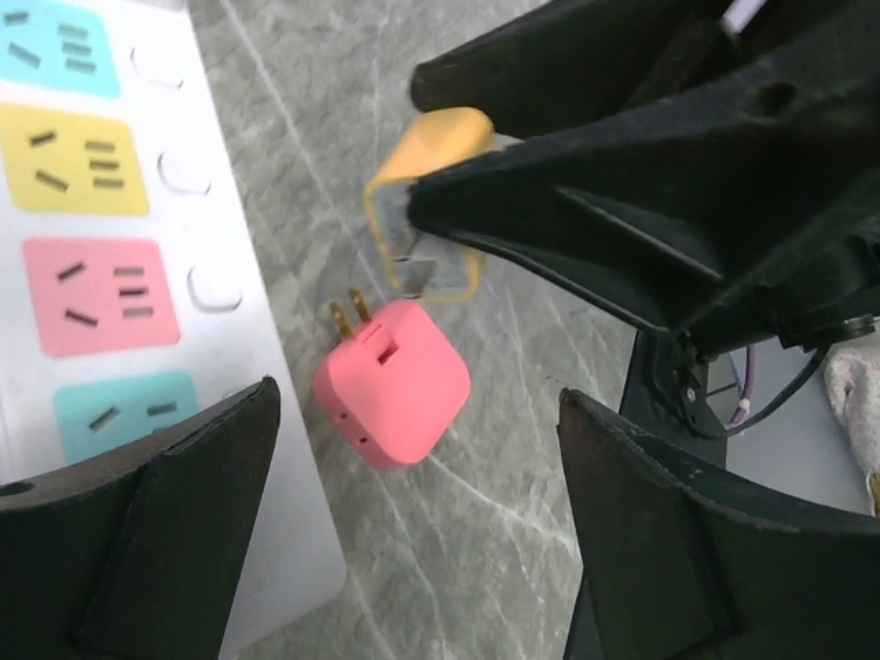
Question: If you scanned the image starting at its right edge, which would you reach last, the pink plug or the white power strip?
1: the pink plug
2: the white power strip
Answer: 2: the white power strip

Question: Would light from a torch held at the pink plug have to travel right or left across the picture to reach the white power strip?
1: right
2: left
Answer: 2: left

